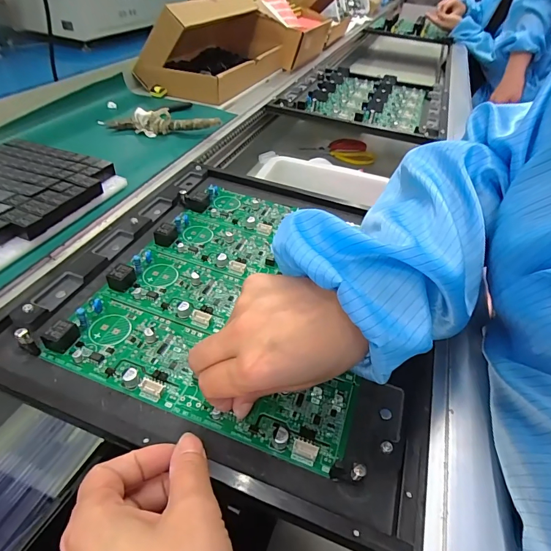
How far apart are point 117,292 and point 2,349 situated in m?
0.090

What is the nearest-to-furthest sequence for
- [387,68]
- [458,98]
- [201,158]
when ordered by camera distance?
[201,158] → [458,98] → [387,68]

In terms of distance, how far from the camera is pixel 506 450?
0.211 m

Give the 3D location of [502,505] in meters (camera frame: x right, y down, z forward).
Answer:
(0.134, 0.136, 0.224)

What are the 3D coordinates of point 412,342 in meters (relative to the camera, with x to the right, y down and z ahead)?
(0.074, 0.036, 0.203)

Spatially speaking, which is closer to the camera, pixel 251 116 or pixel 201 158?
pixel 201 158

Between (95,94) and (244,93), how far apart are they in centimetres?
24.4

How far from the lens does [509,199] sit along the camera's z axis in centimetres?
24.3

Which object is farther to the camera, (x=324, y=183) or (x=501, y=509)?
(x=324, y=183)

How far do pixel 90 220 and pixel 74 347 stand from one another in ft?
0.507

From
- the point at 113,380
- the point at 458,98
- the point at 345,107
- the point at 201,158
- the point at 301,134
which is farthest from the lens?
the point at 458,98

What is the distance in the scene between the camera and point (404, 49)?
1551 mm

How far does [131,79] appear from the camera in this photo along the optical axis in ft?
2.145

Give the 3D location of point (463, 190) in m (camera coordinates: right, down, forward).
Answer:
(0.132, -0.059, 0.264)

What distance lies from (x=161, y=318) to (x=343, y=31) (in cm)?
116.6

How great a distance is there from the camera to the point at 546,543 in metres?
0.167

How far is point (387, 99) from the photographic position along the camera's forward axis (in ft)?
2.441

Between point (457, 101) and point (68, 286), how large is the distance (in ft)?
4.139

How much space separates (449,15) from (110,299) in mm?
1363

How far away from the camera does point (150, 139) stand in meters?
0.520

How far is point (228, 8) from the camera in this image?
2.155 feet

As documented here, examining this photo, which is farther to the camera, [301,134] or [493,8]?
[493,8]

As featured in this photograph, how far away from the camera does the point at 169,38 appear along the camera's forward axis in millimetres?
602
